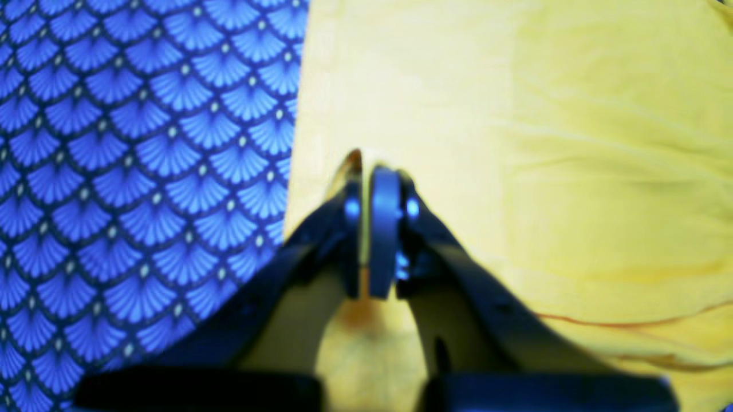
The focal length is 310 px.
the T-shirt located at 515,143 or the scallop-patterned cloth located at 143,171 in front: the scallop-patterned cloth
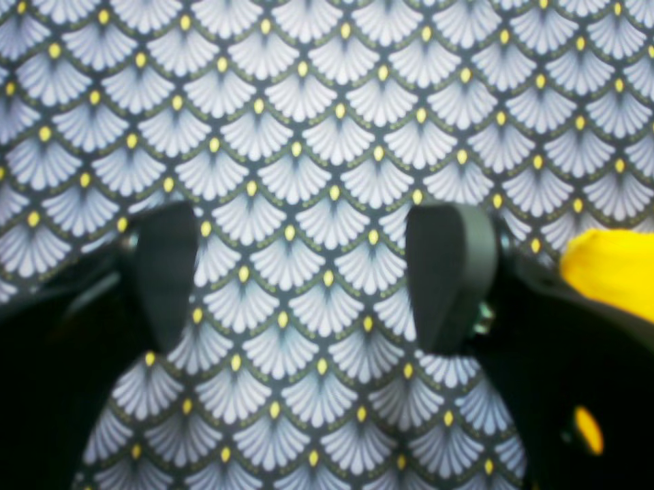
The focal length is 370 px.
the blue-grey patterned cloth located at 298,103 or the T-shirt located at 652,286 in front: the T-shirt
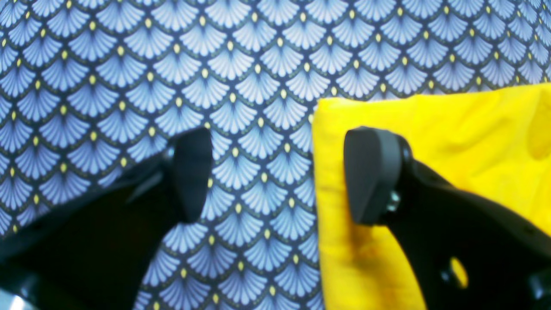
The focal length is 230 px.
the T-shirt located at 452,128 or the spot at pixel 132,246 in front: the spot at pixel 132,246
